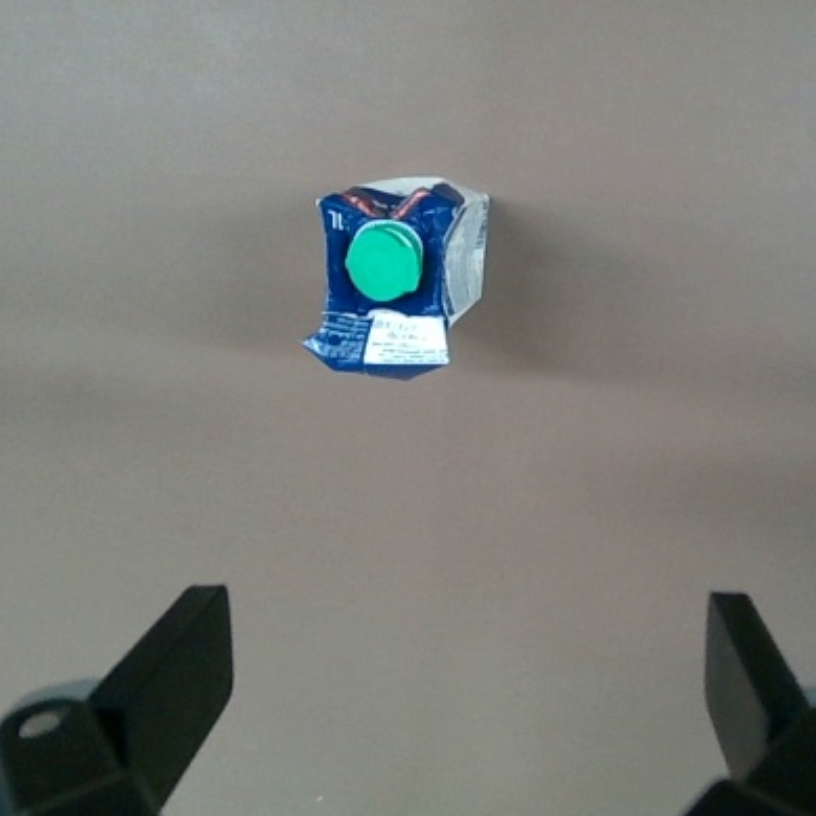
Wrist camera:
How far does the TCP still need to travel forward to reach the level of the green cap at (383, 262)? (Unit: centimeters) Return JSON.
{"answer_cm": 18.2}

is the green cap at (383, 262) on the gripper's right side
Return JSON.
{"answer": false}

